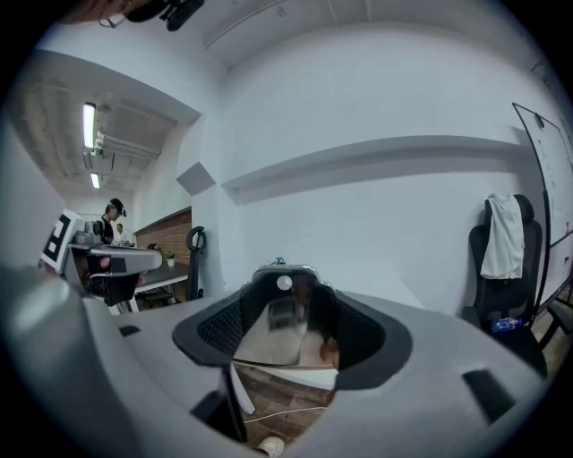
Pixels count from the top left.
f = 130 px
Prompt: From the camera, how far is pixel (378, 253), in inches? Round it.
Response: 26 in.

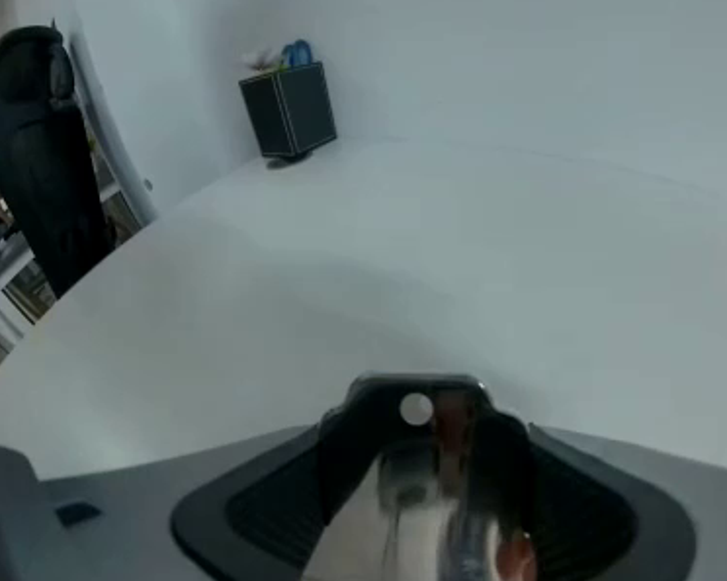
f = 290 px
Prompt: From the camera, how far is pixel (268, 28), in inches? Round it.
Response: 15 in.

